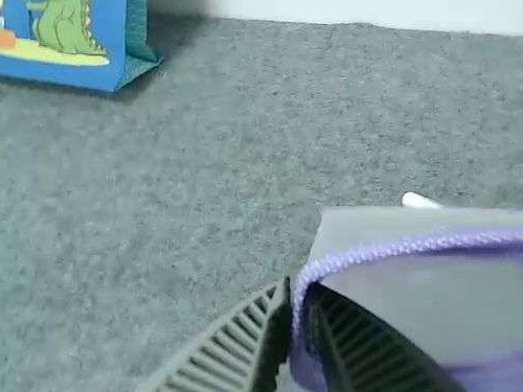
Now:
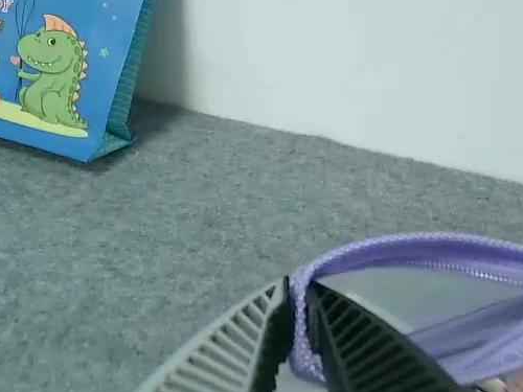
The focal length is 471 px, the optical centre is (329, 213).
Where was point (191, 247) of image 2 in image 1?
[234, 167]
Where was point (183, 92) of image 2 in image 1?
out of view
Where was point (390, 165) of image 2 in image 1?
[443, 44]
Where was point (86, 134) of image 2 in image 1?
[107, 61]
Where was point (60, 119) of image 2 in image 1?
[78, 49]
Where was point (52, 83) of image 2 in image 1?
[62, 9]
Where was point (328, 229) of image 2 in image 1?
[379, 128]
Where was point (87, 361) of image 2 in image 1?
[146, 295]
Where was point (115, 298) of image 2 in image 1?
[164, 230]
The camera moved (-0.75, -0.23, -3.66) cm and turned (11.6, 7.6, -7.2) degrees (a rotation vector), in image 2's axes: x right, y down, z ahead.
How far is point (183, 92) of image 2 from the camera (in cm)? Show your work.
In image 1: out of view, so can't triangulate
Depth by eye: about 54.8 cm
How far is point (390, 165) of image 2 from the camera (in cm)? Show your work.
In image 1: (443, 44)
Lens distortion: small
Corrected for the turn = (443, 44) rotated by (-11.6, -7.6, 7.2) degrees = (388, 159)
Parallax in y = 159 - 165 = -6 px, too small to triangulate
Depth by eye: about 52.5 cm
